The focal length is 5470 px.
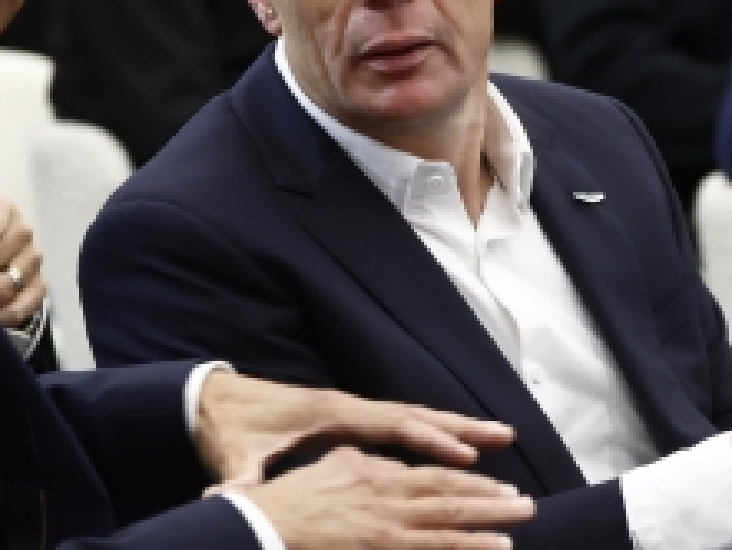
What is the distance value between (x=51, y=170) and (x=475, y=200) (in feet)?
7.27

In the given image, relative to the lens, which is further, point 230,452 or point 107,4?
point 107,4

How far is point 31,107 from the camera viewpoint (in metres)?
7.63

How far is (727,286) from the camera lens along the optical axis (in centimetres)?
802

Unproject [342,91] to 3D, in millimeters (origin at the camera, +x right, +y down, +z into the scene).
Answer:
(-23, -180, 5369)

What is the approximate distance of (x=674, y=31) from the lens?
980 centimetres

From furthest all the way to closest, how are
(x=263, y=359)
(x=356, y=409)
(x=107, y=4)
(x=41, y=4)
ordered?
1. (x=41, y=4)
2. (x=107, y=4)
3. (x=263, y=359)
4. (x=356, y=409)

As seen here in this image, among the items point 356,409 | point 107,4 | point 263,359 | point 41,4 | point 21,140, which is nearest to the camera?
point 356,409

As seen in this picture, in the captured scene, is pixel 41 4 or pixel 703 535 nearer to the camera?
pixel 703 535

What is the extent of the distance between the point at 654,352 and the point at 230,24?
387 centimetres

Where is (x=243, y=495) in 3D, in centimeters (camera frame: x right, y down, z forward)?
(-9, 16, 405)

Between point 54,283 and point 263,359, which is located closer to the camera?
point 263,359

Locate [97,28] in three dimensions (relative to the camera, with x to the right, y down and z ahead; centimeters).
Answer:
(-44, -41, 899)

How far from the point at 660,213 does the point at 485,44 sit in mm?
304

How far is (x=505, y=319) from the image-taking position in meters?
5.34

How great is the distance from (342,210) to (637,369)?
1.06 ft

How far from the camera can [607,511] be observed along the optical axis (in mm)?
4839

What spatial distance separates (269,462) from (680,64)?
17.0 feet

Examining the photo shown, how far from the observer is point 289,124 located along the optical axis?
537cm

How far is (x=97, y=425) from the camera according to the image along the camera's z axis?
4.52 metres

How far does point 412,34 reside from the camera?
17.5ft

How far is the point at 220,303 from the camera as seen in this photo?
5097 mm

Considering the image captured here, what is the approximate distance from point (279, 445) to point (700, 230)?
384cm
